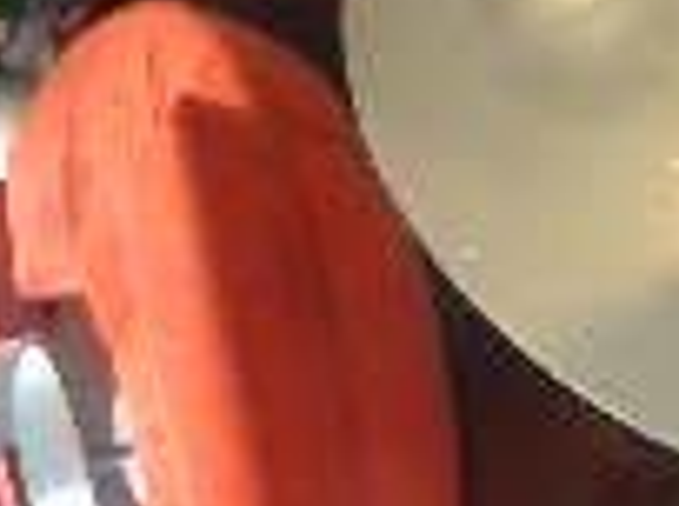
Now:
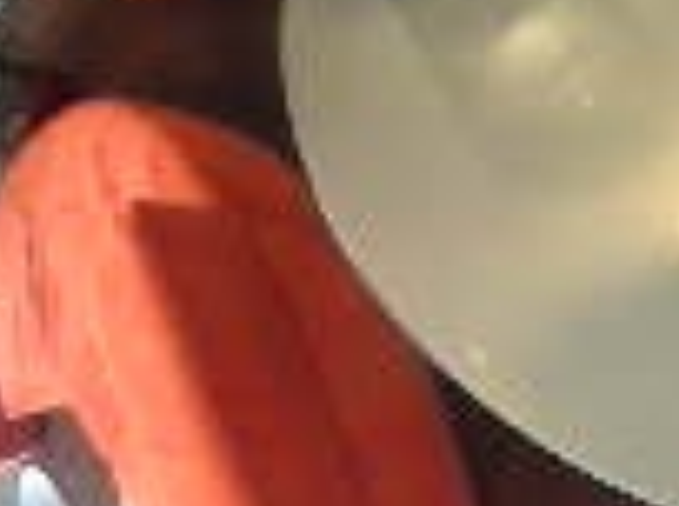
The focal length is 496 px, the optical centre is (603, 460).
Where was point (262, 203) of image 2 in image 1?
[301, 115]
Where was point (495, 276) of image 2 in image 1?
[504, 189]
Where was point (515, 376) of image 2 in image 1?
[506, 281]
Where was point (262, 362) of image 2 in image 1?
[276, 263]
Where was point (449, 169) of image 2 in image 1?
[480, 90]
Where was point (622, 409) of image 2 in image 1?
[597, 325]
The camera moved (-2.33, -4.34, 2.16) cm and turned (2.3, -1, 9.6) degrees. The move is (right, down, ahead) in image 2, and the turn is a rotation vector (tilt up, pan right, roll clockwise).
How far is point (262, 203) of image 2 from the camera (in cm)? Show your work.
In image 1: (301, 115)
Lens distortion: too large to triangulate
Depth: about 80.0 cm
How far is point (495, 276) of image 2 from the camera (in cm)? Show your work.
In image 1: (504, 189)
Lens distortion: too large to triangulate
Depth: about 29.4 cm
